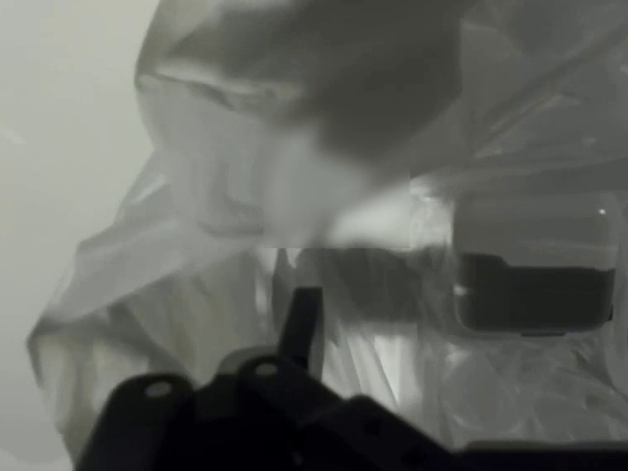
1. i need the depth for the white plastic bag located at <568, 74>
15.8 cm
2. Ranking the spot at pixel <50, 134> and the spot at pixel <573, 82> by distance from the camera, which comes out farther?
the spot at pixel <50, 134>
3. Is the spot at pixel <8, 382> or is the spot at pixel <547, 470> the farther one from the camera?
the spot at pixel <8, 382>
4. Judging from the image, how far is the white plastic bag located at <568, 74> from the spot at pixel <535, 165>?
2.6 cm
